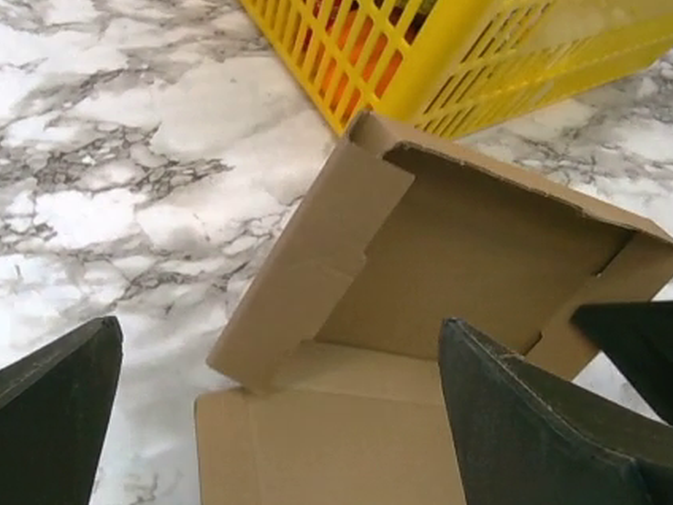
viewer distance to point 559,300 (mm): 366
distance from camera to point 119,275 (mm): 354
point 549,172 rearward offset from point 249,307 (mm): 265
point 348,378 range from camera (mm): 347
